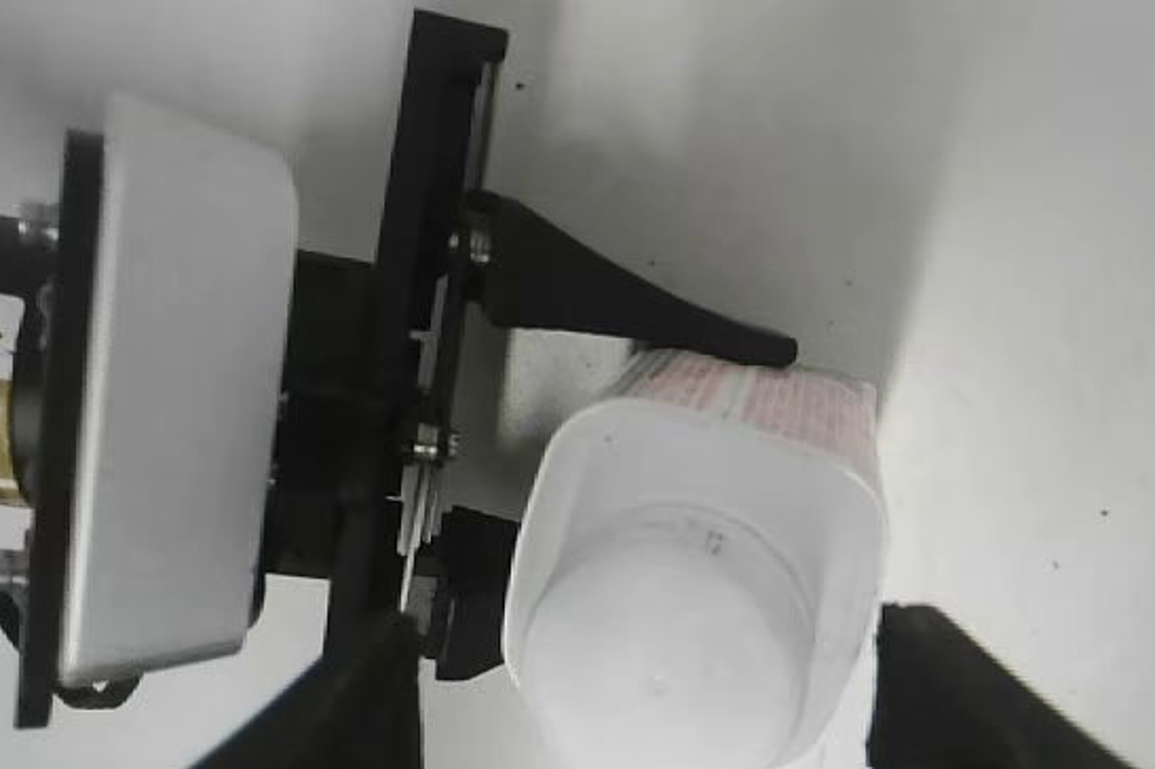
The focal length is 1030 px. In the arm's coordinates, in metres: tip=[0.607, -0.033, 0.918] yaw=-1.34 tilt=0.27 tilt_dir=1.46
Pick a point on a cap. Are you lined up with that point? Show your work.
Cap: pixel (659, 666)
Where the gripper would land: (674, 633)
Offset right in the picture ≈ -0.001 m
Offset up in the picture ≈ -0.005 m
Picture right, in the arm's axes = (cos(yaw), sin(yaw)) = (cos(-1.34), sin(-1.34)) = (0.229, -0.973)
Picture up, in the arm's axes = (-sin(yaw), cos(yaw)) = (0.973, 0.229)
Move = offset right × picture right + offset up × picture up = -0.001 × (0.229, -0.973) + (-0.005) × (0.973, 0.229) = (-0.005, 0.000) m
Goal = tip + move = (0.607, -0.033) + (-0.005, 0.000) = (0.602, -0.033) m
Length of the move = √((-0.005)² + 0.000²) = 0.005 m
Lined up (within 0.02 m)? 0.005 < 0.02, so yes
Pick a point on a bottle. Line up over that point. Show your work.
Bottle: pixel (824, 453)
Where the gripper would land: (674, 633)
Offset right in the picture ≈ 0.016 m
Offset up in the picture ≈ 0.015 m
Picture right, in the arm's axes = (cos(yaw), sin(yaw)) = (cos(-1.34), sin(-1.34)) = (0.229, -0.973)
Picture up, in the arm's axes = (-sin(yaw), cos(yaw)) = (0.973, 0.229)
Move = offset right × picture right + offset up × picture up = 0.016 × (0.229, -0.973) + 0.015 × (0.973, 0.229) = (0.018, -0.012) m
Goal = tip + move = (0.607, -0.033) + (0.018, -0.012) = (0.625, -0.045) m
Length of the move = √(0.018² + (-0.012)²) = 0.022 m
Lined up before moving (within 0.02 m)? 0.022 ≥ 0.02, so no
